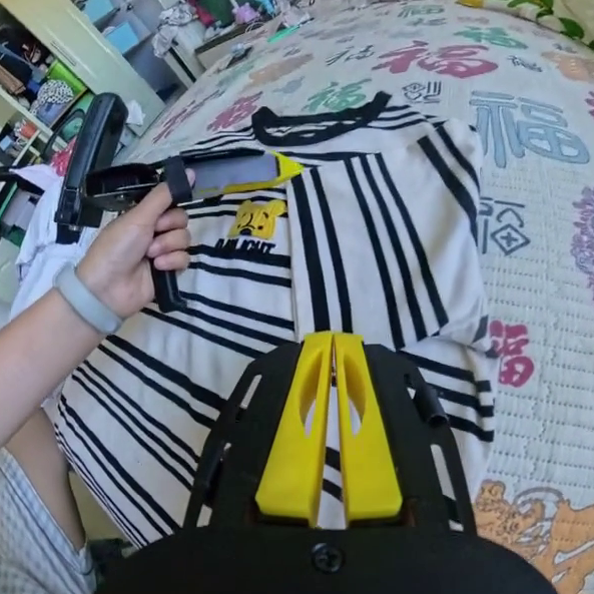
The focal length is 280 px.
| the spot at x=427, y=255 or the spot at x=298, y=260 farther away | The spot at x=298, y=260 |
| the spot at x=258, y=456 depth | 6 cm |
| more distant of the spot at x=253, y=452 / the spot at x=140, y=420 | The spot at x=140, y=420 |
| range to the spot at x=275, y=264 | 24 cm |
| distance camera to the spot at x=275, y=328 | 21 cm |
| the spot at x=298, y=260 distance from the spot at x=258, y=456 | 18 cm |
